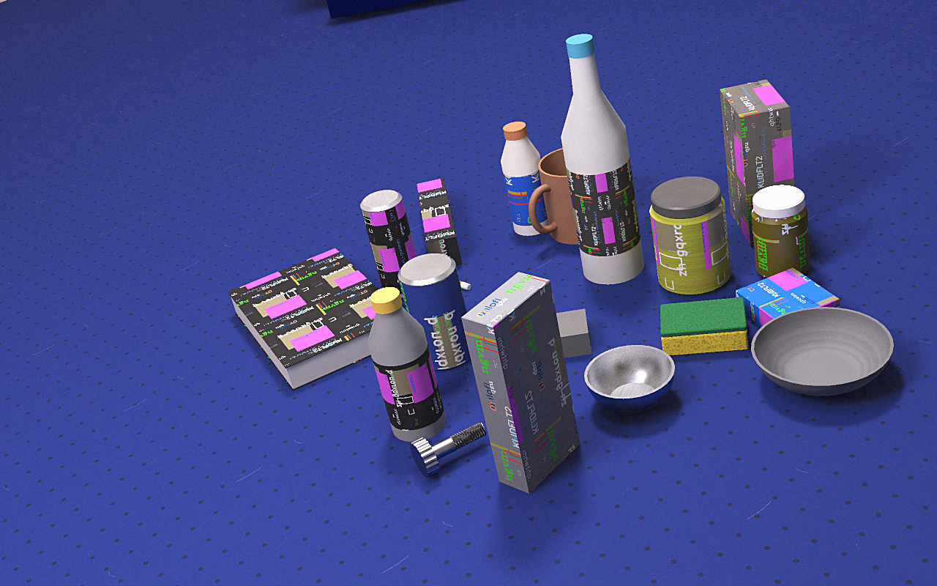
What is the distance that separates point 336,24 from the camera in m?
2.571

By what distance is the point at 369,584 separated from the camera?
1.087 metres

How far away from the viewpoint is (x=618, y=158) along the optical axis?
1371 mm

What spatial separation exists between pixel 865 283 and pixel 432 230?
55.0cm

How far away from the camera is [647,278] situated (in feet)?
4.736

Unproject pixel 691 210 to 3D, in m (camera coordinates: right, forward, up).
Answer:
(0.250, 1.330, 0.092)

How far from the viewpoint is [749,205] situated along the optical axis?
1.431m

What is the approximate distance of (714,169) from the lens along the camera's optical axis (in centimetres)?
165.4

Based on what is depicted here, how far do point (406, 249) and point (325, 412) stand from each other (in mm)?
255

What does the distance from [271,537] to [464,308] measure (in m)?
0.341

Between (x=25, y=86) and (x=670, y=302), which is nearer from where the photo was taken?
(x=670, y=302)

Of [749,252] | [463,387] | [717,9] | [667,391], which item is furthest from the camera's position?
[717,9]

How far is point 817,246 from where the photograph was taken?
56.36 inches

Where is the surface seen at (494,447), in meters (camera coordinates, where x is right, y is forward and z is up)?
(0.025, 1.148, -0.149)

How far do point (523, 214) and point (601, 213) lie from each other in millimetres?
198

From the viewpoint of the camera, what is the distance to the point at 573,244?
5.086 feet

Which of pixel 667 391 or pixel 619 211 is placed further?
pixel 619 211
